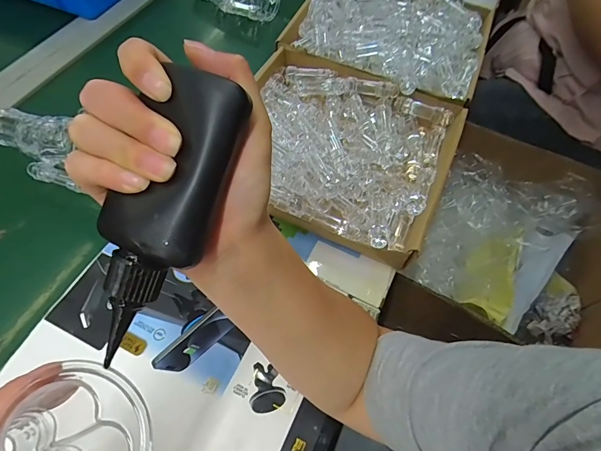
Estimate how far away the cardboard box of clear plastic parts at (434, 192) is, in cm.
50.9
